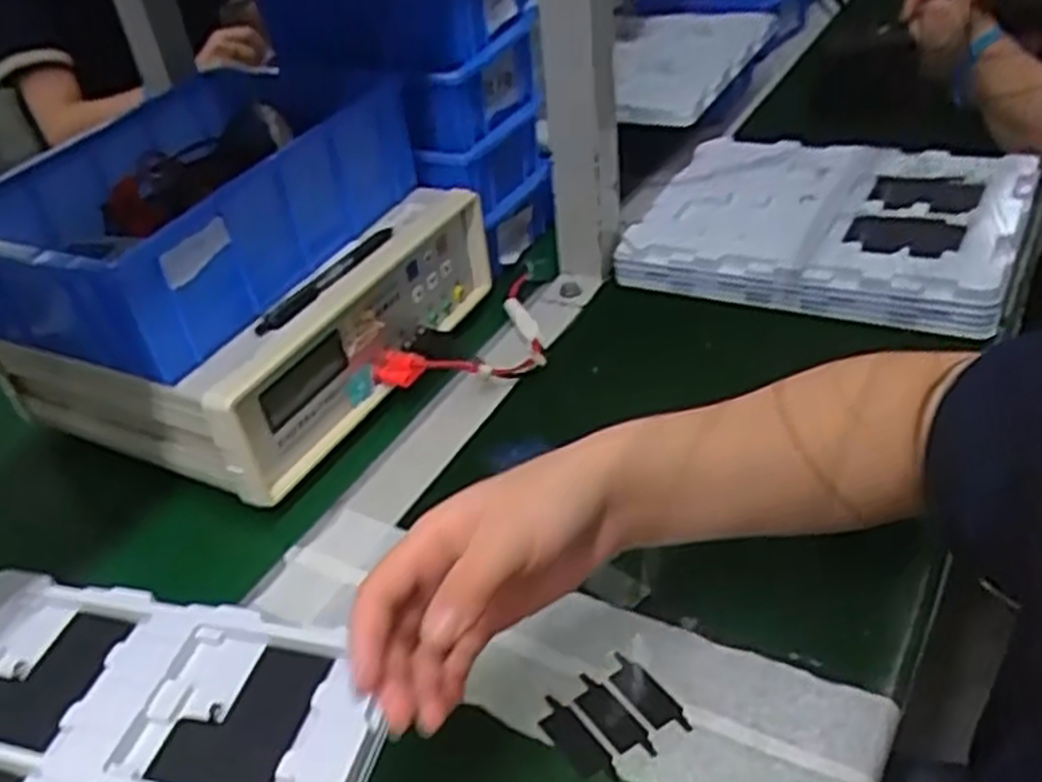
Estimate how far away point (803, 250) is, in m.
0.697
